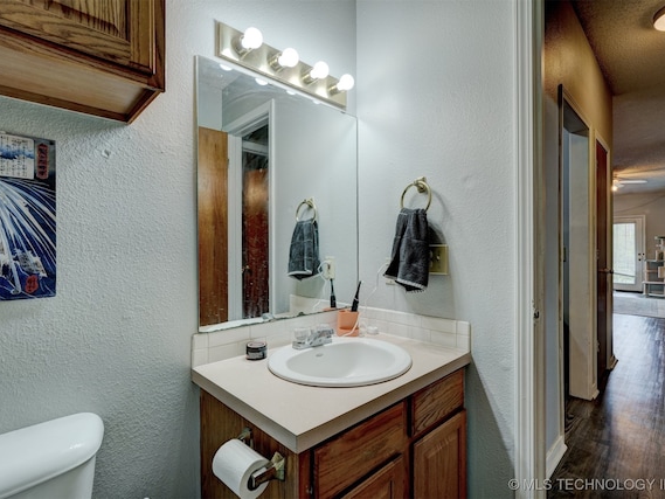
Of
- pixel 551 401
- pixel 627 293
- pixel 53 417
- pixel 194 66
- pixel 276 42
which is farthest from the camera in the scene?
pixel 627 293

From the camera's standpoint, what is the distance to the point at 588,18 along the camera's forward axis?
203cm

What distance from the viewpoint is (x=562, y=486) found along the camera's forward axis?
5.19 ft

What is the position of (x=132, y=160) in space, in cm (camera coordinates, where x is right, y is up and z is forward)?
(-60, 27, 106)

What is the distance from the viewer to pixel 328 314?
63.8 inches

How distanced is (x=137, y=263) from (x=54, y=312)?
0.23m

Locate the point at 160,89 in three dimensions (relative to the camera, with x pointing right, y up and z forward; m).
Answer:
(-0.40, 0.38, 0.83)

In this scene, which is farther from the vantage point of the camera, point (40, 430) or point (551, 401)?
point (551, 401)

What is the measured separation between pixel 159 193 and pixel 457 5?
4.34 ft

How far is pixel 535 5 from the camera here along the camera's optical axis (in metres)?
1.20

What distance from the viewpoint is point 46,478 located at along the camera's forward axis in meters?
0.76

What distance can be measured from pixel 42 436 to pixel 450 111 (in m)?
1.60

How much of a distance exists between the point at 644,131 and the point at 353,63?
423cm

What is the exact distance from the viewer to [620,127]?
3836 millimetres

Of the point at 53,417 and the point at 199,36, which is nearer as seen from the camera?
the point at 53,417

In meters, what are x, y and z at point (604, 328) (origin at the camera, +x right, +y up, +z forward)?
(2.31, -0.67, 2.81)

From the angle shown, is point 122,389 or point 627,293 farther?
point 627,293

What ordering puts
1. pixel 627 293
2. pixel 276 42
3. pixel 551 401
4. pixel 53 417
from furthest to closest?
pixel 627 293 → pixel 551 401 → pixel 276 42 → pixel 53 417

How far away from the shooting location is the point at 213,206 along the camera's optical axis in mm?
1238

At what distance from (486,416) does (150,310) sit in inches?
48.2

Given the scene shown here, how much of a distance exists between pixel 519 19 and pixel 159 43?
1.15m

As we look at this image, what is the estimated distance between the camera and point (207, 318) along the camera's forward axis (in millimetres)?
1219

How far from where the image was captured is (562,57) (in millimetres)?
1762
